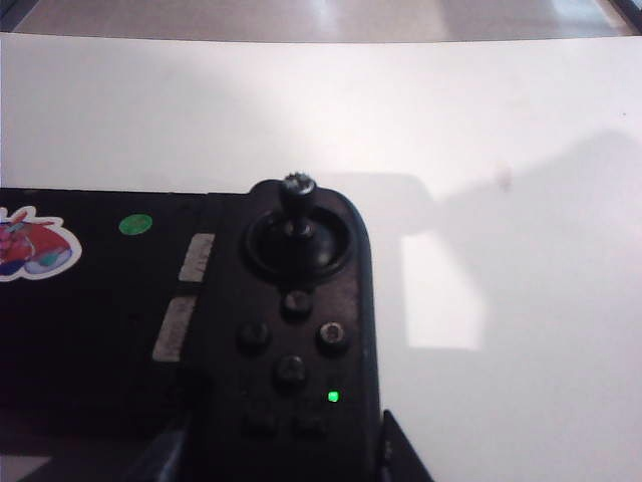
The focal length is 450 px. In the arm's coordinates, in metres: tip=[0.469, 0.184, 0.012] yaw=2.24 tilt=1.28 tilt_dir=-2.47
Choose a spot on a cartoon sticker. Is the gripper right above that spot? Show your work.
Cartoon sticker: pixel (38, 248)
Where the gripper would land: (284, 417)
Gap right in the image ≈ -0.081 m
Gap up in the image ≈ 0.054 m
Image right, in the arm's axes = (cos(yaw), sin(yaw)) = (cos(2.24), sin(2.24)) = (-0.620, 0.784)
Image up, in the arm's axes = (-sin(yaw), cos(yaw)) = (-0.784, -0.620)
Move = gap right · image right + gap up · image up = -0.081 · (-0.620, 0.784) + 0.054 · (-0.784, -0.620) = (0.008, -0.097) m
New position = tip + move = (0.469, 0.184) + (0.008, -0.097) = (0.477, 0.087) m
Length of the move = √(0.008² + (-0.097)²) = 0.097 m
Lined up (within 0.02 m)? 0.097 ≥ 0.02, so no
